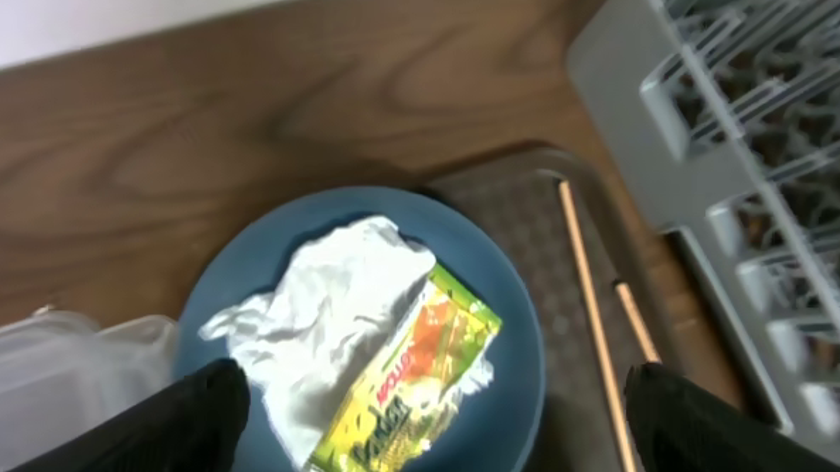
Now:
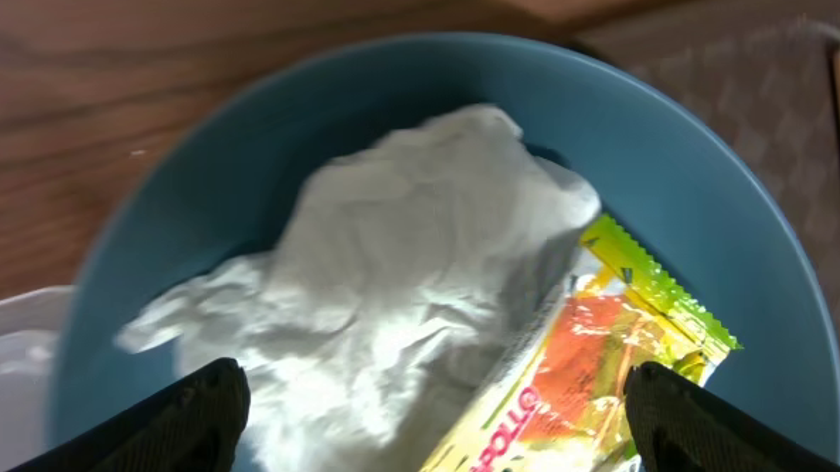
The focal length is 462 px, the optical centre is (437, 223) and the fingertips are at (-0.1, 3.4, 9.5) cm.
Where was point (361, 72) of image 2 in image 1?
[321, 204]
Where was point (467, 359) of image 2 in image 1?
[374, 342]
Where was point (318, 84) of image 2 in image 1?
[301, 209]
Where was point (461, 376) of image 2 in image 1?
[371, 350]
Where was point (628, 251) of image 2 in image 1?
[449, 281]
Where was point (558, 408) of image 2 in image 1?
[420, 362]
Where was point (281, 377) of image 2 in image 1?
[276, 357]
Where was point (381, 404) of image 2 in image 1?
[330, 366]
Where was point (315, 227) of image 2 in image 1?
[296, 276]
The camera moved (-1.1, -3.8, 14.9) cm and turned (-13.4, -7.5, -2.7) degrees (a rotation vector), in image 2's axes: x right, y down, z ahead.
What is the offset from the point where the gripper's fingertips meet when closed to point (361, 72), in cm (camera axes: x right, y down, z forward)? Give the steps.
Match in image 1: (321, 204)
Lens distortion: small, but the parallax is too slight for a reliable depth
Depth: about 12.3 cm
Right of the camera = (x - centre x) * depth / focal length = (361 - 437) * 12.3 / 462 = -2.0 cm
Down from the camera = (y - centre y) * depth / focal length = (72 - 223) * 12.3 / 462 = -4.0 cm
Offset = (right, down, depth) - fingertips = (-2.0, -4.0, 12.3) - (-0.1, 3.4, 9.5) = (-1.9, -7.4, 2.8) cm
Would closing now pinch that exact spot? no
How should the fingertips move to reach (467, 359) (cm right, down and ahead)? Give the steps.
Match in image 1: (374, 342)
Lens distortion: small
With the camera's turn undone = (374, 342) rotated by (13.4, 7.5, 2.7) degrees = (433, 229)
Shift in y = 229 - 359 = -130 px
Pixels from centre = 229 - 223 = 6 px
Depth = (focal length * move down - pixels from centre * move ahead) / shift = (462 * (-3.8) - 6 * 14.9) / (-130) = (-1755.6 - 89.4) / (-130) = -1845 / (-130) = 14.2 cm
Right of the camera = (x - centre x) * depth / focal length = (467 - 437) * 14.2 / 462 = 0.9 cm
Down from the camera = (y - centre y) * depth / focal length = (359 - 223) * 14.2 / 462 = 4.2 cm
Offset = (right, down, depth) - fingertips = (0.9, 4.2, 14.2) - (-0.1, 3.4, 9.5) = (1.0, 0.8, 4.7) cm
Would closing now pinch that exact spot? no
